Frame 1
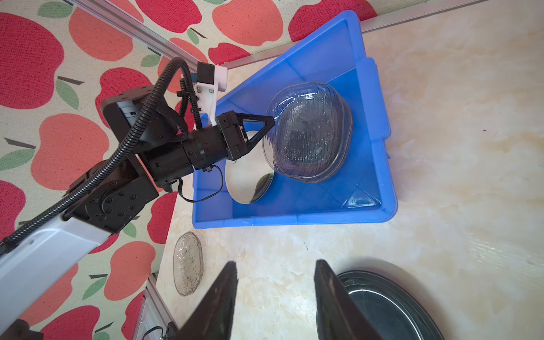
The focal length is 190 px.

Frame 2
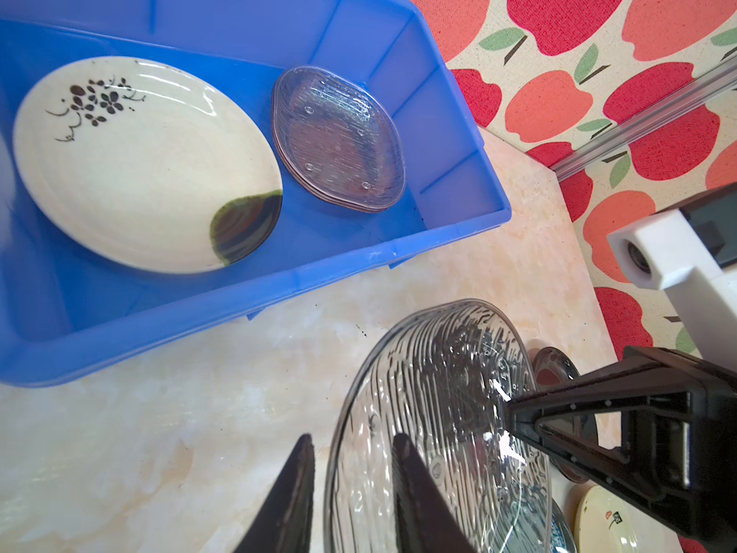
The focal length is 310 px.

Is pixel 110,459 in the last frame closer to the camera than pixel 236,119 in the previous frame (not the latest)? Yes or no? yes
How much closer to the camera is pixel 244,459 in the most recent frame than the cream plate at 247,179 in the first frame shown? 22.9cm
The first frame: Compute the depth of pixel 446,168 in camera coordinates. approximately 23.1cm
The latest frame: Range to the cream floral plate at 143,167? approximately 20.3cm
